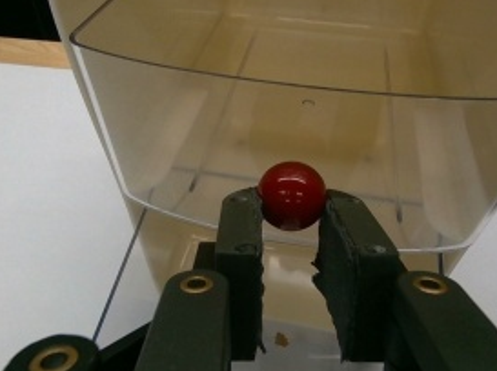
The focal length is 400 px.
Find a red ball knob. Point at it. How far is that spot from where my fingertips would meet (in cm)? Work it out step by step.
Where the fingertips would meet: pixel (289, 221), depth ≈ 11.2 cm
Red ball knob: pixel (292, 193), depth ≈ 10.5 cm
Ahead = object depth - fingertip depth = 10.5 - 11.2 = -0.7 cm
Right of the fingertips ≈ 0.0 cm
Down from the fingertips ≈ -0.8 cm
Straight-line distance = sqrt(ahead^2 + right^2 + down^2) = sqrt((-0.7)^2 + 0.0^2 + (-0.8)^2) = 1.1 cm
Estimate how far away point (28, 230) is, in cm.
26.6
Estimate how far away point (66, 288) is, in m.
0.237
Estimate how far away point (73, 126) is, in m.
0.341
